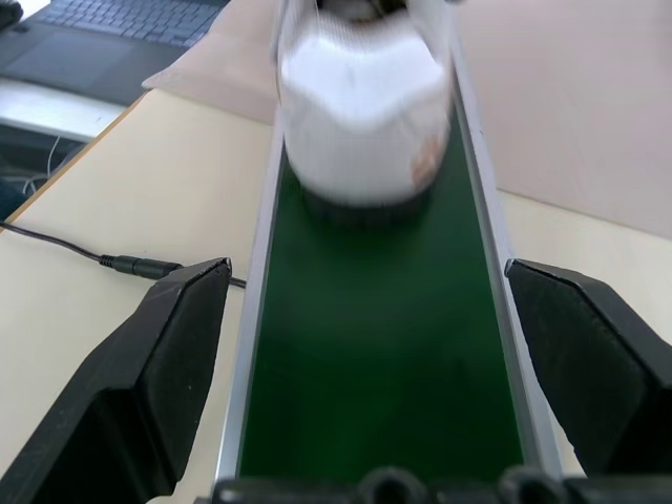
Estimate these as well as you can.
(1) In this picture, how far from the camera is point <301, 275>?
[A] 6.4 centimetres [B] 12.8 centimetres
Solution: B
(2) In this picture, how far from the camera is point <251, 355>?
[A] 12.6 centimetres [B] 6.4 centimetres
Solution: A
(3) In this picture, how far from the camera is point <352, 330>?
[A] 23.9 centimetres [B] 11.5 centimetres
Solution: B
